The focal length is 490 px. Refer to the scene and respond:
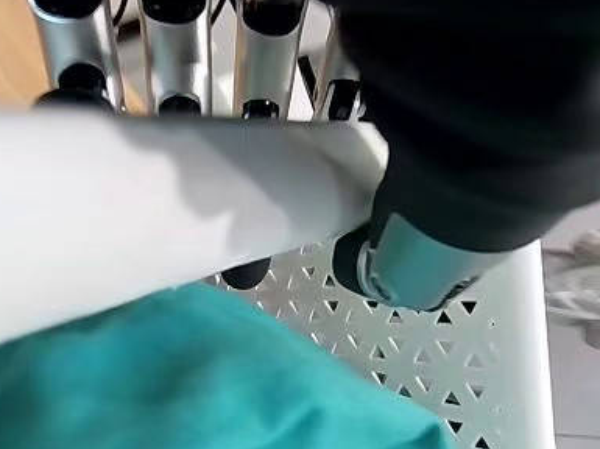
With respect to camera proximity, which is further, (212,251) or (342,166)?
(342,166)

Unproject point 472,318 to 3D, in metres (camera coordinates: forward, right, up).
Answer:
(0.173, 0.059, -0.033)

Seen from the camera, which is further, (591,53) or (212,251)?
(212,251)

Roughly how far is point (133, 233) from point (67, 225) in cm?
1.0

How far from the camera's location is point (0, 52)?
0.302 m

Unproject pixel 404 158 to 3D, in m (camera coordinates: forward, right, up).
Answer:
(0.072, 0.015, 0.010)

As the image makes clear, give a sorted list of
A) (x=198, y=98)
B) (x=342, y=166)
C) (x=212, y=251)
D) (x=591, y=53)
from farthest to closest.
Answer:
(x=198, y=98)
(x=342, y=166)
(x=212, y=251)
(x=591, y=53)

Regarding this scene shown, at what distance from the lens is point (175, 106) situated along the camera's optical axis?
138 millimetres

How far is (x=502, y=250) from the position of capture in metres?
0.085

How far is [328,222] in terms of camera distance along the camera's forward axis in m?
0.110

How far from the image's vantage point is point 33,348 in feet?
0.342

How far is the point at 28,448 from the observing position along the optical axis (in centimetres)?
9.4

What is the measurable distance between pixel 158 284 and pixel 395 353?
5.03 inches

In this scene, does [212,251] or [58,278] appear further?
[212,251]

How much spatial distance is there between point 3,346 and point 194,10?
90 millimetres

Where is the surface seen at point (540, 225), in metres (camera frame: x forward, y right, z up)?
(0.077, 0.036, 0.000)

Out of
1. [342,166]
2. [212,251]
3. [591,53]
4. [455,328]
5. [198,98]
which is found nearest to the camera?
[591,53]

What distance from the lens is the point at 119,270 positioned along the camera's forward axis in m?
0.073

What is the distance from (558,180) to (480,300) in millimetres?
113

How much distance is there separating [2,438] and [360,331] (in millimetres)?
132

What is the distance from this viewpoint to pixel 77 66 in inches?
4.14

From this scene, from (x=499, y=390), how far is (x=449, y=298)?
0.078m

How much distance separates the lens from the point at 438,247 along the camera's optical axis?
8.6 cm
